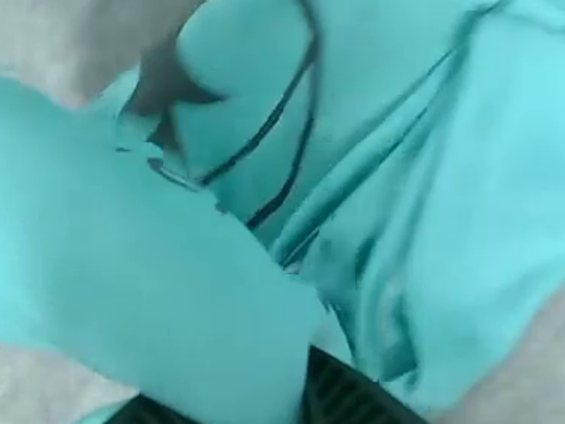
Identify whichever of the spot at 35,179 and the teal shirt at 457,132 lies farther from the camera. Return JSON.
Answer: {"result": "teal shirt at 457,132"}
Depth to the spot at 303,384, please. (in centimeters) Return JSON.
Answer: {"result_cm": 12.3}
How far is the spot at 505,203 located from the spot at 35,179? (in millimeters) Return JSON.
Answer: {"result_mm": 114}
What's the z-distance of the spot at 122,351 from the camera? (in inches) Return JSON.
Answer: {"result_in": 4.4}
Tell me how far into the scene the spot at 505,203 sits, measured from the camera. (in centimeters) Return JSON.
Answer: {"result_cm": 17.1}
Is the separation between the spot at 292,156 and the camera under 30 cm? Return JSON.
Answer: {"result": true}
